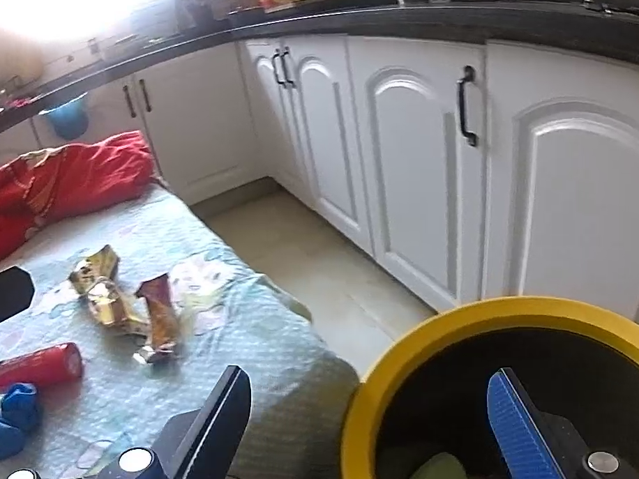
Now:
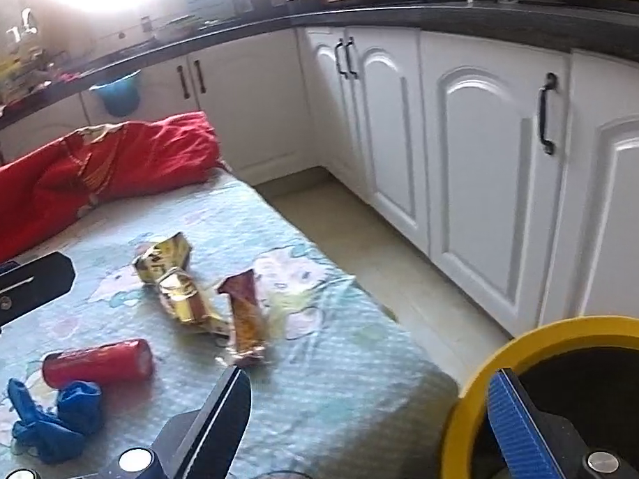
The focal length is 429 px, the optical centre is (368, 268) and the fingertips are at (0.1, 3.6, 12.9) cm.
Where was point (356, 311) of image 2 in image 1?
[257, 305]
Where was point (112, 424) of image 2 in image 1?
[48, 421]
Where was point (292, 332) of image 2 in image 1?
[200, 329]
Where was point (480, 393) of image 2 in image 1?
[387, 380]
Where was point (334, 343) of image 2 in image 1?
[236, 336]
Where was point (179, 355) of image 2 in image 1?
[105, 356]
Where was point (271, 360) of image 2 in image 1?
[181, 354]
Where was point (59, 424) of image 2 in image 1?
[2, 422]
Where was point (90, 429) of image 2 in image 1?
[28, 426]
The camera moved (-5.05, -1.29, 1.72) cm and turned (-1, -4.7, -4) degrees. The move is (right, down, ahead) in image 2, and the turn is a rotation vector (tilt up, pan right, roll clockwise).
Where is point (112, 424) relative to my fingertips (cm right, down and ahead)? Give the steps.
Same point in image 1: (48, 421)
Lens distortion: too large to triangulate
Estimated depth ~ 23.9 cm
Right of the camera ~ -17.4 cm
Down from the camera ~ 10.6 cm
Offset = (right, down, depth) - fingertips = (-17.4, 10.6, 23.9) - (0.1, 3.6, 12.9) = (-17.5, 7.0, 11.0) cm
If I closed now, would that point be between the fingertips? no
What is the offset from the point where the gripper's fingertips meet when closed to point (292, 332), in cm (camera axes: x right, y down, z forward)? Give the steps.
Same point in image 1: (200, 329)
Lens distortion: too large to triangulate
Estimated depth ~ 29.8 cm
Right of the camera ~ -5.4 cm
Down from the camera ~ 4.6 cm
Offset = (right, down, depth) - fingertips = (-5.4, 4.6, 29.8) - (0.1, 3.6, 12.9) = (-5.5, 1.0, 16.9) cm
If I closed now, would that point be between the fingertips? no
